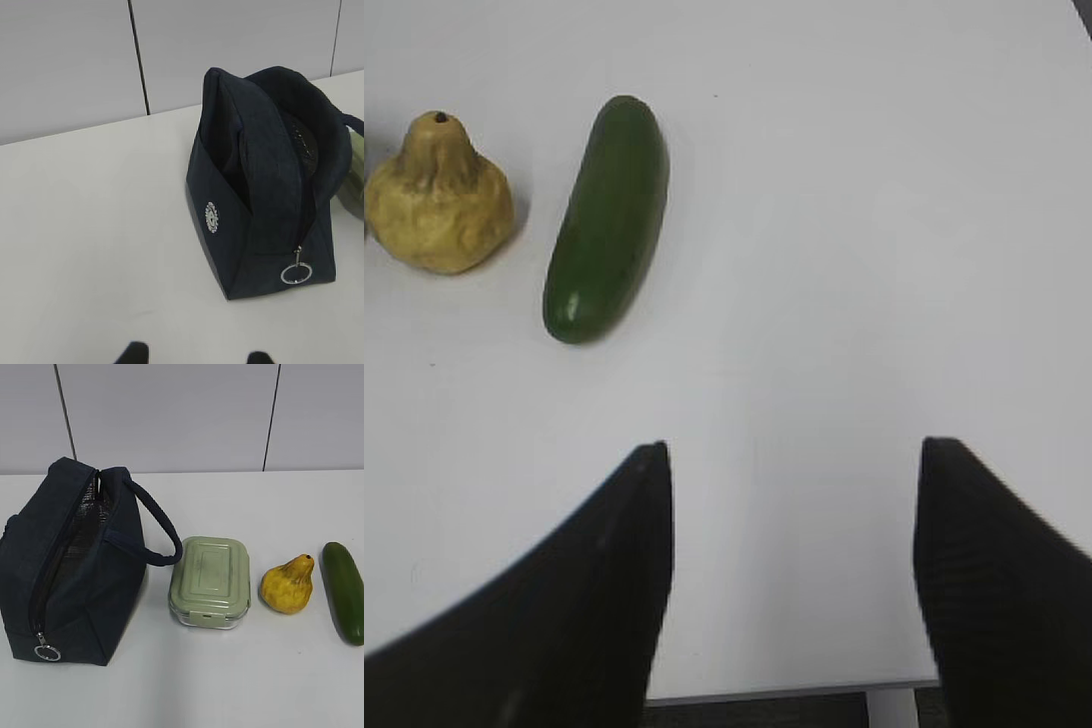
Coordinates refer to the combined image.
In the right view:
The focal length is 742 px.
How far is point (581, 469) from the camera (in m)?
0.363
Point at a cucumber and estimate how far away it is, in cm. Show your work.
Location: (607, 219)
Edges: (565, 209), (657, 237)
Apparent size = sqrt((657 - 565)**2 + (237 - 209)**2) = 96 px
Real size ~ 5.3 cm
Depth = focal length * real size / apparent size = 742 * 5.3 / 96 = 41.0 cm
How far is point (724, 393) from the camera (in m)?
0.389
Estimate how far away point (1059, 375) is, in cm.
39.7
